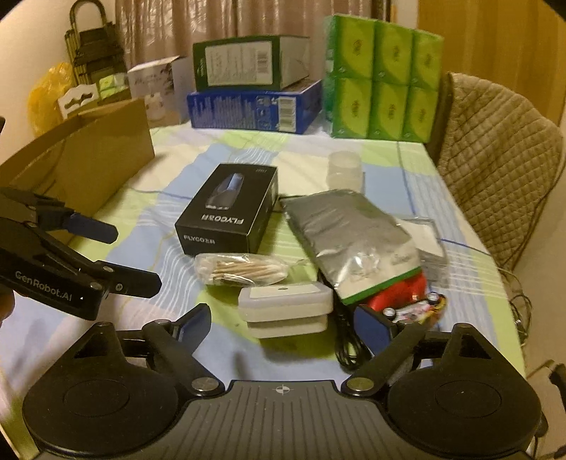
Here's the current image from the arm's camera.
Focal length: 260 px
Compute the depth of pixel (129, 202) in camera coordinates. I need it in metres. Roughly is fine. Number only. 0.35
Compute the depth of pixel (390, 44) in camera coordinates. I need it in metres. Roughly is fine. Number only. 0.37
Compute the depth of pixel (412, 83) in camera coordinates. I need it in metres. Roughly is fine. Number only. 0.42
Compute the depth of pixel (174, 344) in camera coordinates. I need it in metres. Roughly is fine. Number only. 0.08
